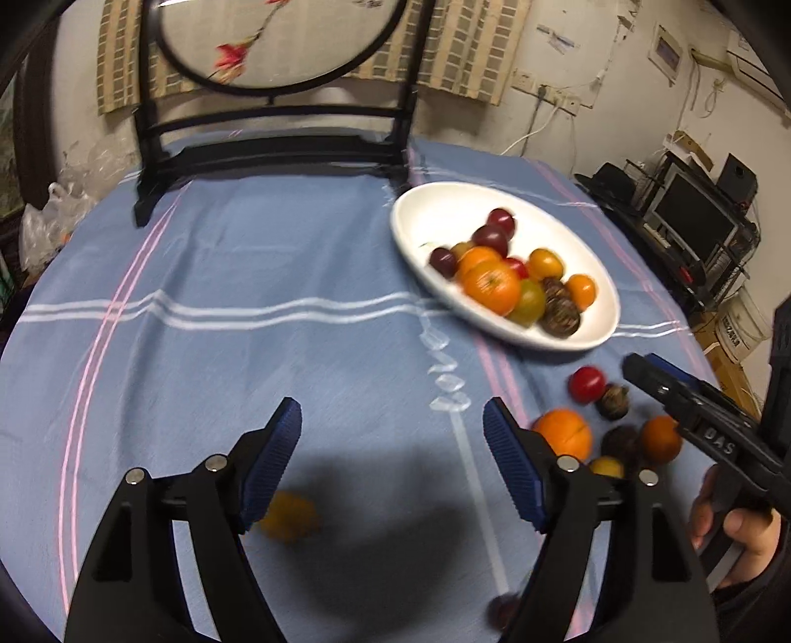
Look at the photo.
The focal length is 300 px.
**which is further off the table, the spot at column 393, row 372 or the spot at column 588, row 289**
It's the spot at column 588, row 289.

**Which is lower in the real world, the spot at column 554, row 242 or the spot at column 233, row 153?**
It's the spot at column 554, row 242.

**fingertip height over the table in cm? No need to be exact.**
The drop is 5 cm.

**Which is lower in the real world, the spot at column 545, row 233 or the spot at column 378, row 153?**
The spot at column 545, row 233 is lower.

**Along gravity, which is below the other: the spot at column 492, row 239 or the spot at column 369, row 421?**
It's the spot at column 369, row 421.

